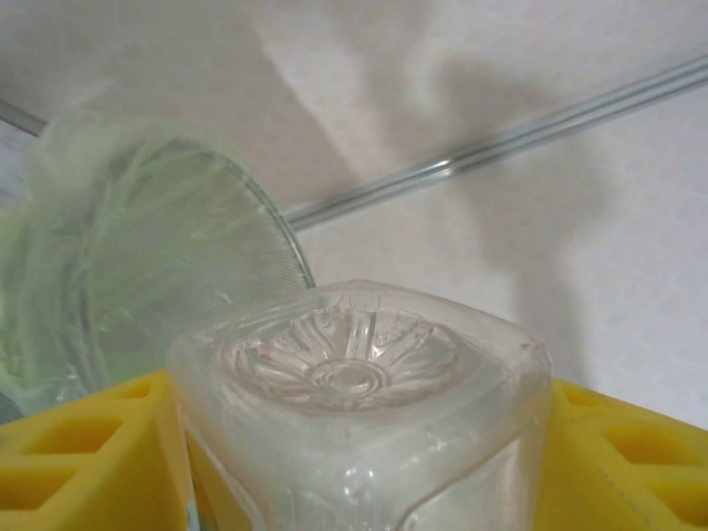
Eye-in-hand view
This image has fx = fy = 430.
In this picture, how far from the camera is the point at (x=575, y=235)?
71.8 cm
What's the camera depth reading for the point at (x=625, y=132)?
72.4 cm
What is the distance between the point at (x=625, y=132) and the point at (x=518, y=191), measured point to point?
19.6 cm
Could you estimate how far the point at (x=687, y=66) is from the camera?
67.2 cm
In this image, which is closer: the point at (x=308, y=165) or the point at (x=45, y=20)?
the point at (x=45, y=20)
